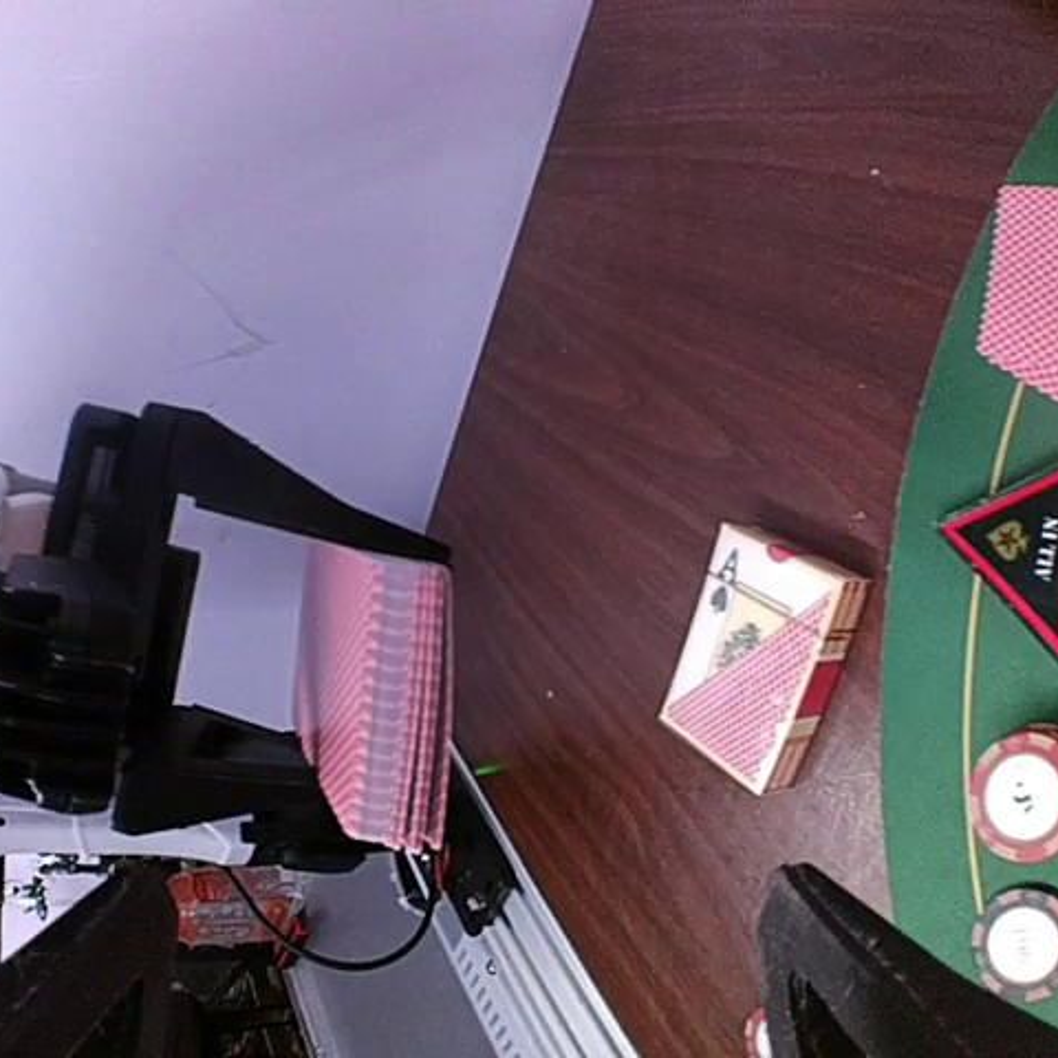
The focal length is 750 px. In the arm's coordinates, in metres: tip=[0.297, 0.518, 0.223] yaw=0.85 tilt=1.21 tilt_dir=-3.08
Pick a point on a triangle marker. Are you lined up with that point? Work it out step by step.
Triangle marker: at (1028, 538)
Spot straight below the gripper: (1005, 782)
Offset right in the picture ≈ 0.017 m
Offset up in the picture ≈ 0.072 m
Picture right, in the arm's axes = (cos(yaw), sin(yaw)) = (cos(0.85), sin(0.85)) = (0.660, 0.751)
Picture up, in the arm's axes = (-sin(yaw), cos(yaw)) = (-0.751, 0.660)
Move = offset right × picture right + offset up × picture up = 0.017 × (0.660, 0.751) + 0.072 × (-0.751, 0.660) = (-0.043, 0.060) m
New position = tip + move = (0.297, 0.518) + (-0.043, 0.060) = (0.254, 0.578) m
Length of the move = √((-0.043)² + 0.060²) = 0.074 m
Lined up (within 0.02 m)? 0.074 ≥ 0.02, so no
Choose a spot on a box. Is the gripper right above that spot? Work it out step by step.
Box: at (779, 611)
Spot straight below the gripper: (1005, 782)
Offset right in the picture ≈ -0.083 m
Offset up in the picture ≈ 0.070 m
Picture right, in the arm's axes = (cos(yaw), sin(yaw)) = (cos(0.85), sin(0.85)) = (0.660, 0.751)
Picture up, in the arm's axes = (-sin(yaw), cos(yaw)) = (-0.751, 0.660)
Move = offset right × picture right + offset up × picture up = -0.083 × (0.660, 0.751) + 0.070 × (-0.751, 0.660) = (-0.107, -0.016) m
New position = tip + move = (0.297, 0.518) + (-0.107, -0.016) = (0.190, 0.502) m
Length of the move = √((-0.107)² + (-0.016)²) = 0.108 m
Lined up (within 0.02 m)? 0.108 ≥ 0.02, so no
